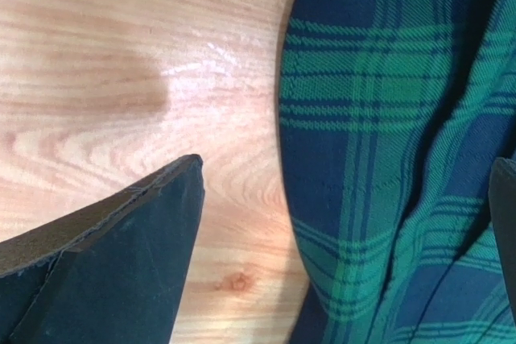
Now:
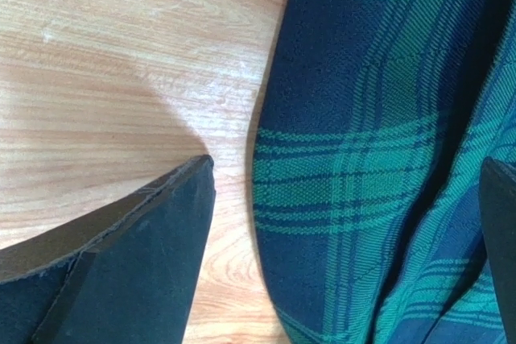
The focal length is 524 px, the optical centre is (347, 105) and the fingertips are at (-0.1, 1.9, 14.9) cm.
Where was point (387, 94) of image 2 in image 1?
out of view
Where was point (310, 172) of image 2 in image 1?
[333, 68]
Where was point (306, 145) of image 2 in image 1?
[332, 38]
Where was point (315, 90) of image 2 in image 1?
out of view
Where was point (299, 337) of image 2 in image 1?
[314, 251]
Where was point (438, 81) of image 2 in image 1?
out of view
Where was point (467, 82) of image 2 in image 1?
out of view
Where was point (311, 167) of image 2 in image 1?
[334, 62]
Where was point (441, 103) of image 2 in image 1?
[455, 16]
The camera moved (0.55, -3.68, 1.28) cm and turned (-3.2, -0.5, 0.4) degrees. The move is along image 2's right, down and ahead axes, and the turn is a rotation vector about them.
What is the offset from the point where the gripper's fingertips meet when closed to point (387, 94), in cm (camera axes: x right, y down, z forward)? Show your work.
In image 1: out of view, so can't triangulate
Depth ≈ 15.4 cm
Right of the camera = (x - centre x) × depth / focal length = (387 - 347) × 15.4 / 524 = 1.2 cm
Down from the camera = (y - centre y) × depth / focal length = (94 - 105) × 15.4 / 524 = -0.3 cm
Offset = (right, down, depth) - fingertips = (1.2, -0.3, 15.4) - (-0.1, 1.9, 14.9) = (1.3, -2.2, 0.5) cm
If I closed now, would that point be between the fingertips? no
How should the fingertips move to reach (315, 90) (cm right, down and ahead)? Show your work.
In image 1: out of view, so can't triangulate
Depth ≈ 14.7 cm
Right of the camera = (x - centre x) × depth / focal length = (315 - 347) × 14.7 / 524 = -0.9 cm
Down from the camera = (y - centre y) × depth / focal length = (90 - 105) × 14.7 / 524 = -0.4 cm
Offset = (right, down, depth) - fingertips = (-0.9, -0.4, 14.7) - (-0.1, 1.9, 14.9) = (-0.8, -2.3, -0.2) cm
If I closed now, would that point be between the fingertips? no
